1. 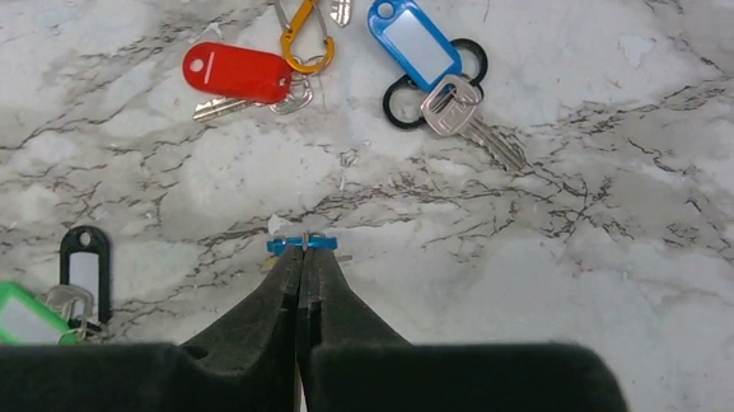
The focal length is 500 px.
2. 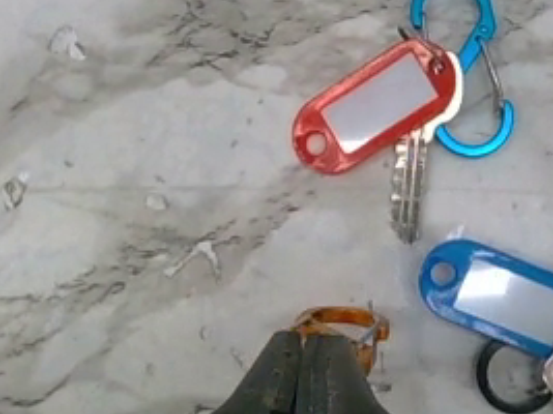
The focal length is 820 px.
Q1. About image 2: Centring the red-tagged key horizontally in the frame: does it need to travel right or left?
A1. left

